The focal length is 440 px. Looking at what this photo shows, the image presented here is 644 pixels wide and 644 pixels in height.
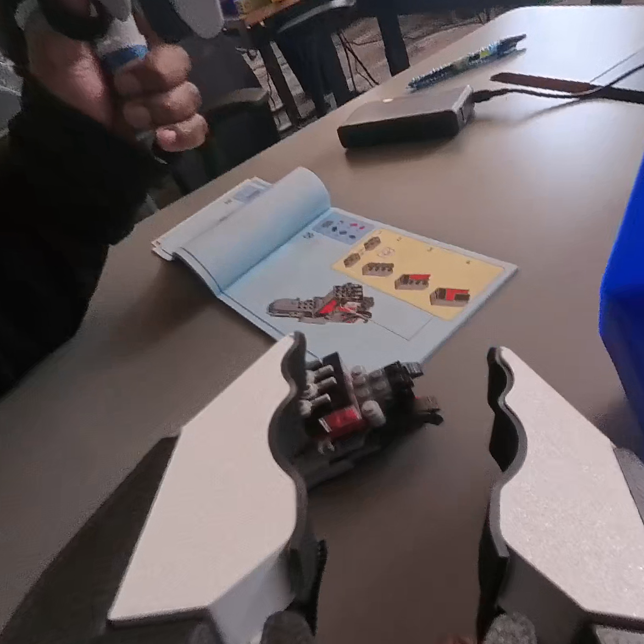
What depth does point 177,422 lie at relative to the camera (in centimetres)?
28.6

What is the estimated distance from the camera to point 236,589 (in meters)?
0.06

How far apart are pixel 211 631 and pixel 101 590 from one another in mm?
18

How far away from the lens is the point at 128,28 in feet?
1.17

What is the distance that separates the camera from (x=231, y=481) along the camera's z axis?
3.26 inches

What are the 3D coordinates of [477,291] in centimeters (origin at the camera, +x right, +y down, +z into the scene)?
(9.4, -1.6, 25.8)

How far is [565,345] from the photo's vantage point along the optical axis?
0.670ft

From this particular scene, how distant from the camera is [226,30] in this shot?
254.3cm

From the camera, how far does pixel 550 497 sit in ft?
0.23

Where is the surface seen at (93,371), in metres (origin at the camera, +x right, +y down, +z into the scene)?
(-0.169, 0.044, 0.373)

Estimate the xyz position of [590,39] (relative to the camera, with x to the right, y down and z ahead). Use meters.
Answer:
(0.280, -0.285, 0.462)

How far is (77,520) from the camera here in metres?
0.26

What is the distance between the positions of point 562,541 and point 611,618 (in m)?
0.01

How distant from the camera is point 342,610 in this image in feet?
0.52
